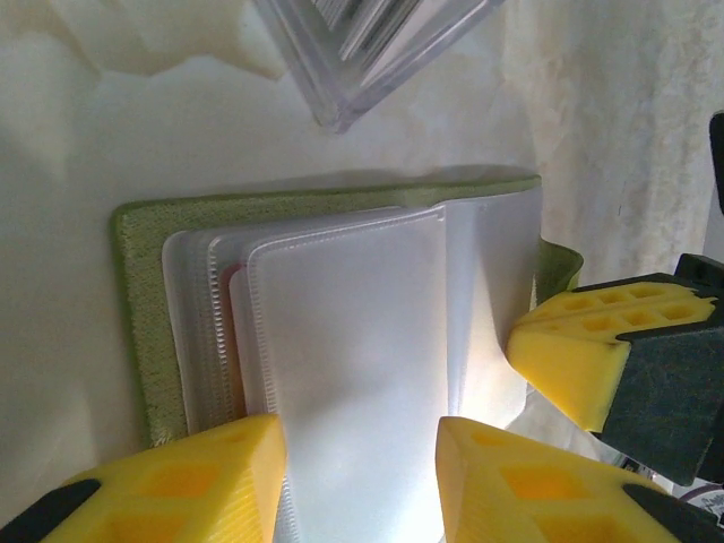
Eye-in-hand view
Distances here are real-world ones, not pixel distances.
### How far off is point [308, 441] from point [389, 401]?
~2.6 cm

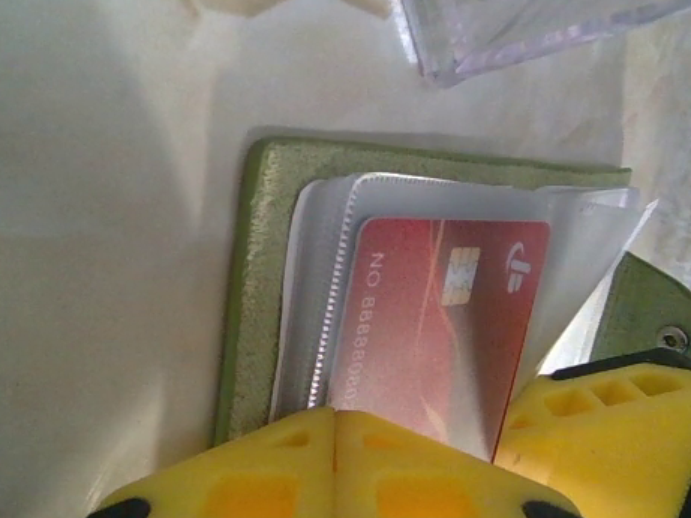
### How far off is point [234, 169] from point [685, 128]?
~23.0 cm

